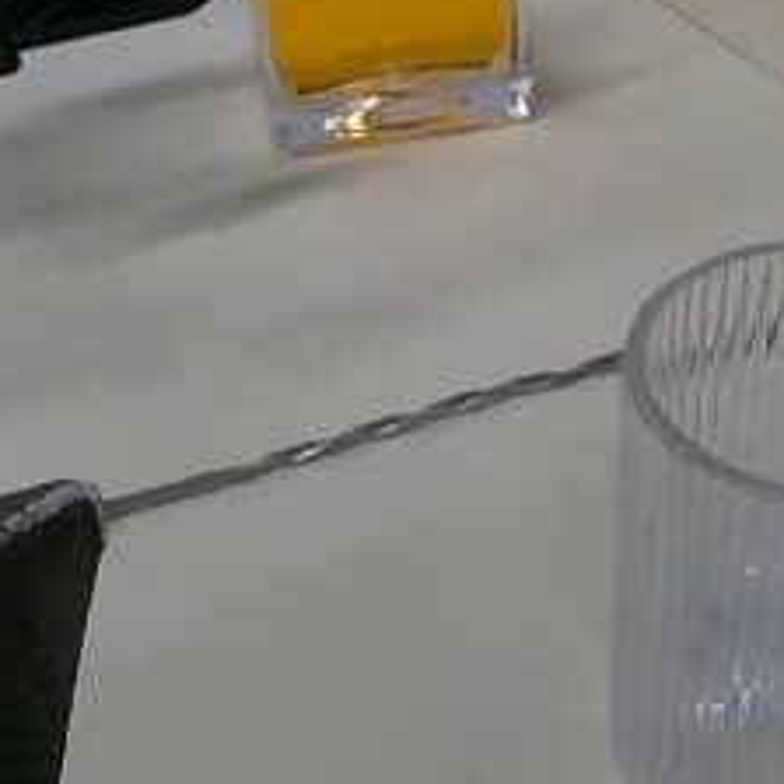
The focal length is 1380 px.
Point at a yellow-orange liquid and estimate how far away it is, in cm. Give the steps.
Pixel: (355, 19)
Edges: (267, 21), (512, 21)
Size in pixels = 512 - 267 = 245 px
True size ~ 7.8 cm
Depth = focal length * true size / size in pixels = 1380 * 7.8 / 245 = 43.9 cm
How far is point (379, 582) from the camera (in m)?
0.308
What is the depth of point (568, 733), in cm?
27.5
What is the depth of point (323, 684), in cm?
28.6
